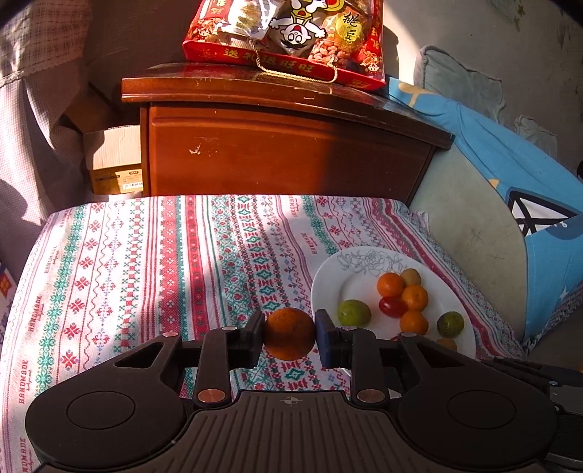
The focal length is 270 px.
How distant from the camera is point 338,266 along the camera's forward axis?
29.8cm

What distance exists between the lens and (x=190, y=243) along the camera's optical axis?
11.22 inches

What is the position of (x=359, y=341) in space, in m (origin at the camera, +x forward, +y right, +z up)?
(0.091, 0.024, -0.032)

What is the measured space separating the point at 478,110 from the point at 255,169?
2.256 ft

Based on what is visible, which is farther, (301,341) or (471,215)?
(471,215)

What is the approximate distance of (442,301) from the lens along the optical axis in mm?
298

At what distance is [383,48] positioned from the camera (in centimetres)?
58.3

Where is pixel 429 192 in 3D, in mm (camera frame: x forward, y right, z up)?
(440, 247, 106)

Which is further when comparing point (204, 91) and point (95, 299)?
point (204, 91)

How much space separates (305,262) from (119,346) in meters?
0.210

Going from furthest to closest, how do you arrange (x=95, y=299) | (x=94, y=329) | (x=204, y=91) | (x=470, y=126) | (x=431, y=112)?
(x=431, y=112), (x=470, y=126), (x=204, y=91), (x=95, y=299), (x=94, y=329)

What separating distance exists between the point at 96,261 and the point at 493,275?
0.509 metres

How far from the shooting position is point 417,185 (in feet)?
1.480

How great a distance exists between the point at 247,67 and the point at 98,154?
308 mm

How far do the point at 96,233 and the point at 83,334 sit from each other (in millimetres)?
133

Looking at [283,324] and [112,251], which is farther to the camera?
[112,251]

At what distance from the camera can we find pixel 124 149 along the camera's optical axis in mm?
377

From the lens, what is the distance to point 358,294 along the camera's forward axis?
28.3 centimetres

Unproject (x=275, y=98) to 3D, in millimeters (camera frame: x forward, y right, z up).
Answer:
(276, -19, 175)

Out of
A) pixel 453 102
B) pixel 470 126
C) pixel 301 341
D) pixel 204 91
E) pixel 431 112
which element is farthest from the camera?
pixel 431 112

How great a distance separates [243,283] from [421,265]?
9.06 inches

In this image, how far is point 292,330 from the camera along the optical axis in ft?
0.415

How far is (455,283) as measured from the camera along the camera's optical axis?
12.97 inches
